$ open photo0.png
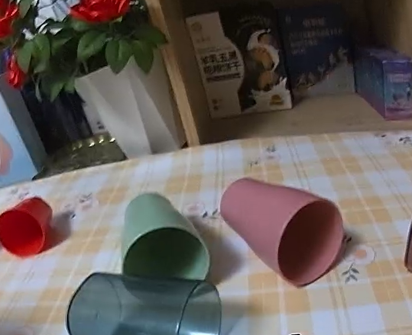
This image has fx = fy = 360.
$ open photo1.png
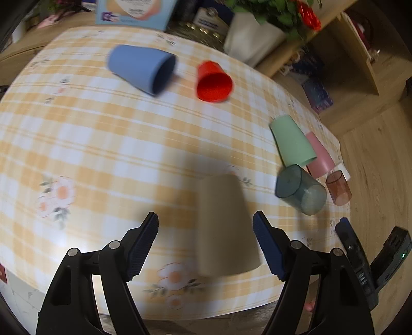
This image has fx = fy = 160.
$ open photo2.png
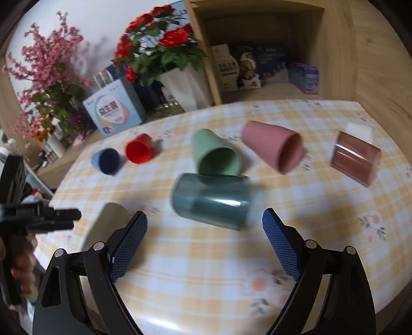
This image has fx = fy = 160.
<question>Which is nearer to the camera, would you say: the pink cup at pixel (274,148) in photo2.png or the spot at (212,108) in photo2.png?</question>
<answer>Going with the pink cup at pixel (274,148) in photo2.png.</answer>
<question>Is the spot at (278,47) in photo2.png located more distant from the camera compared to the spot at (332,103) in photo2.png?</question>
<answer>yes</answer>
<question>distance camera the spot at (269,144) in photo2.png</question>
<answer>Approximately 0.227 meters.</answer>
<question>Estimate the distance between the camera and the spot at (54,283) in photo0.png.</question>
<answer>I'd say 0.348 meters.</answer>
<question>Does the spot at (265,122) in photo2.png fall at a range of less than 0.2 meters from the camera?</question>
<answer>no</answer>
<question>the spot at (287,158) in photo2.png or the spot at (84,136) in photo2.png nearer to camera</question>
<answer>That's the spot at (287,158) in photo2.png.</answer>
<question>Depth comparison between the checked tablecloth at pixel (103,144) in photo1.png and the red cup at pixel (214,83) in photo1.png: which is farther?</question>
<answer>That's the red cup.</answer>
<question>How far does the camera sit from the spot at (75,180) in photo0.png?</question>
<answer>0.586 meters from the camera.</answer>
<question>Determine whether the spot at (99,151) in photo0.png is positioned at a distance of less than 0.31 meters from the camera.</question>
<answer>no</answer>
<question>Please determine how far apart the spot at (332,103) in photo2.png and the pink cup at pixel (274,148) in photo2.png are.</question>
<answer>~0.406 meters</answer>
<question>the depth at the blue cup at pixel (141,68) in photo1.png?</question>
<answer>0.171 meters from the camera.</answer>
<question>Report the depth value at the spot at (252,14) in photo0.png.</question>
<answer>The spot at (252,14) in photo0.png sits about 0.681 meters away.</answer>
